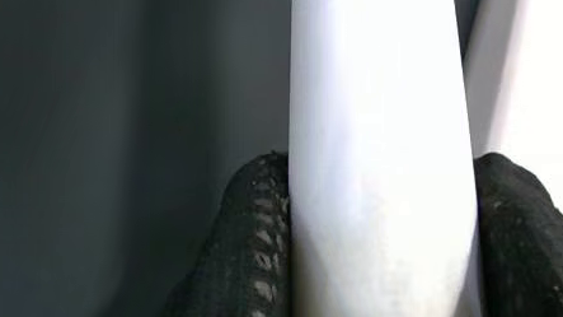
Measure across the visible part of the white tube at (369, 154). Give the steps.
Actual size ≈ 2.8 cm
Edge pixels: (290, 154), (469, 154)
Apparent size = 469 - 290 = 179 px
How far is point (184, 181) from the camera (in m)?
0.162
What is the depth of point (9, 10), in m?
0.154
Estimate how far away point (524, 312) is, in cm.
6.3
